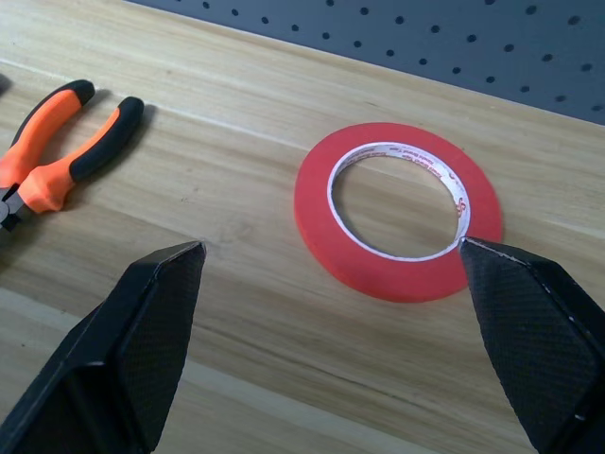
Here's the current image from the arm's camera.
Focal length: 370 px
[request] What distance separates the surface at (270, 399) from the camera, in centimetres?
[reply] I'd say 16.6 cm.
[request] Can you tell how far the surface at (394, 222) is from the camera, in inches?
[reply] The camera is 8.5 in from the surface at (394, 222).
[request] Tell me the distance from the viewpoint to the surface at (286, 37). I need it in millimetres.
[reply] It's 283 mm away.
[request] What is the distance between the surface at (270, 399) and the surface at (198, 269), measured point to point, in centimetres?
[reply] That's roughly 9.5 cm.
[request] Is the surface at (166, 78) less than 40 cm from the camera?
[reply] yes
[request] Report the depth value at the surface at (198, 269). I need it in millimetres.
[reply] Estimated at 99 mm.
